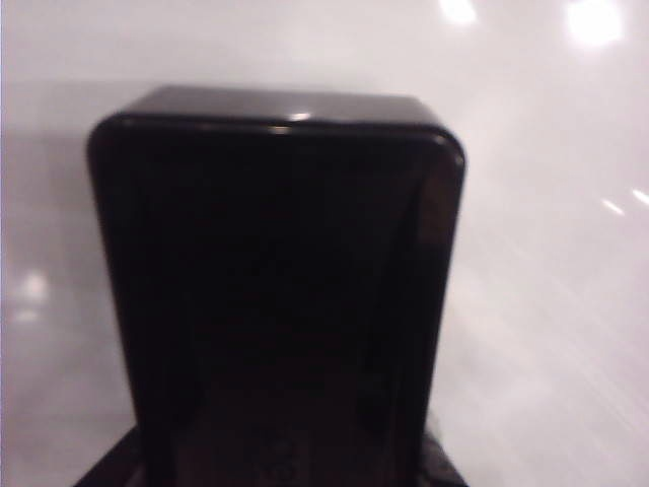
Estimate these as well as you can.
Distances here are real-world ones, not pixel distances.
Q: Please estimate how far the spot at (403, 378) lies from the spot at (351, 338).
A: ~0.5 in
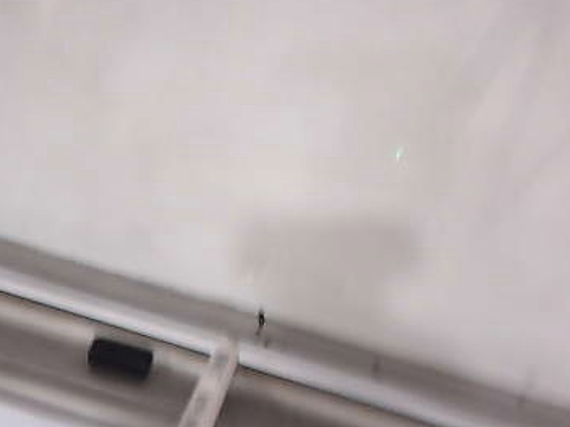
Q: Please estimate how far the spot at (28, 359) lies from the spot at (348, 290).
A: ~6.6 in
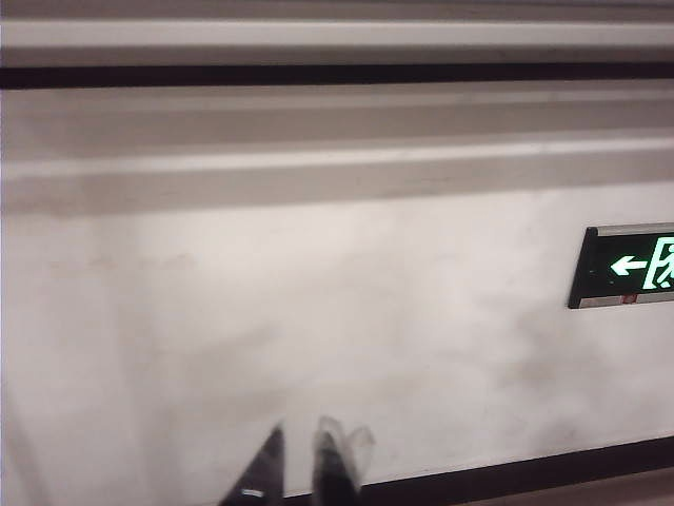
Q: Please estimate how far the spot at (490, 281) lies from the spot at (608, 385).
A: ~16.9 in
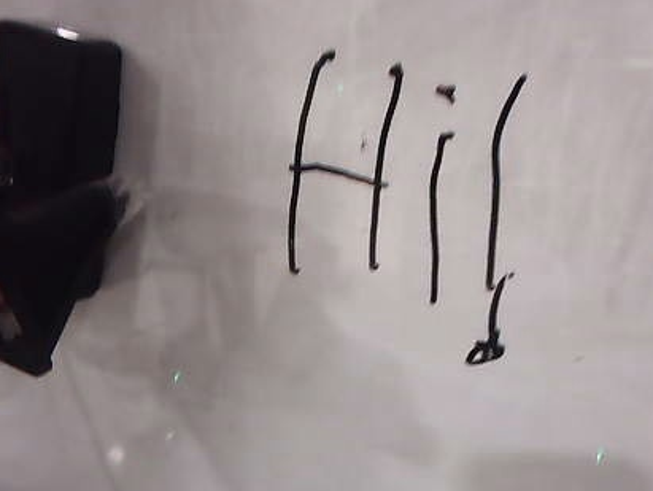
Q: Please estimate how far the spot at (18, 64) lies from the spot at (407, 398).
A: ~8.8 in
